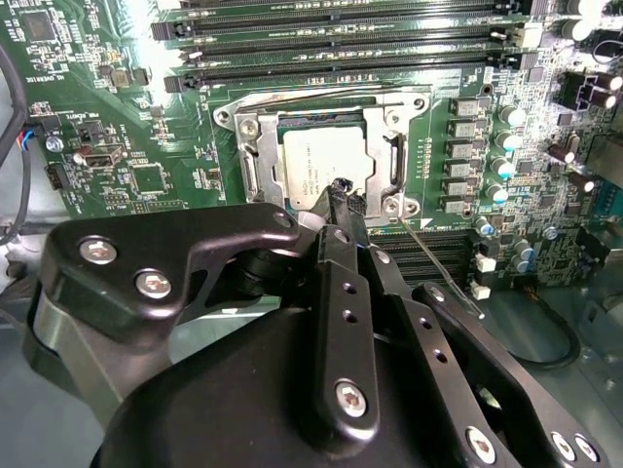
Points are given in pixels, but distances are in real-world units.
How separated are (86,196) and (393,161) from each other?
16.5 centimetres

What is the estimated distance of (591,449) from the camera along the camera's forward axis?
7.8 cm

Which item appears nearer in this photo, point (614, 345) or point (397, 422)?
point (397, 422)

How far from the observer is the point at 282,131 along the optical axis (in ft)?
0.606

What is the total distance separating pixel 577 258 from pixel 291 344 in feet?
0.737

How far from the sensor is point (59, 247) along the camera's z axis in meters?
0.070

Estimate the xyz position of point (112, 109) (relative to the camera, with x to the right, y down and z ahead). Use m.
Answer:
(-0.096, -0.059, 0.184)

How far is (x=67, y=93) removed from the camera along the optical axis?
180 millimetres

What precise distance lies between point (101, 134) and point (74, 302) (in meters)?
0.149

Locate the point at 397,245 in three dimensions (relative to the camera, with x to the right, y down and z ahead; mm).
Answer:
(51, 8, 223)

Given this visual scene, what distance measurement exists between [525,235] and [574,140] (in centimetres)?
5.7

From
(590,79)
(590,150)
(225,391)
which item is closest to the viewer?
(225,391)

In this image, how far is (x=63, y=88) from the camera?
0.589 ft

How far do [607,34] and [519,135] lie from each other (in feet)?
0.167

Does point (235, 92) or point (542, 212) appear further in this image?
point (542, 212)

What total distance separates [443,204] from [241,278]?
137 mm

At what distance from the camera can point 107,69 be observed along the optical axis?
0.174 meters

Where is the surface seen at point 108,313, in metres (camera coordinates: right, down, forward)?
(-0.035, 0.014, 0.067)

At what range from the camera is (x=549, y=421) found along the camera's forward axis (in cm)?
8.0

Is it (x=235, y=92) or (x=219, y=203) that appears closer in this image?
(x=235, y=92)

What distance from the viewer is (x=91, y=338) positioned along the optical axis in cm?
6.7

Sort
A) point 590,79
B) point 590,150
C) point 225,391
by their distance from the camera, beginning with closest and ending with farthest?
point 225,391, point 590,79, point 590,150

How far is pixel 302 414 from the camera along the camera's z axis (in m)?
0.065
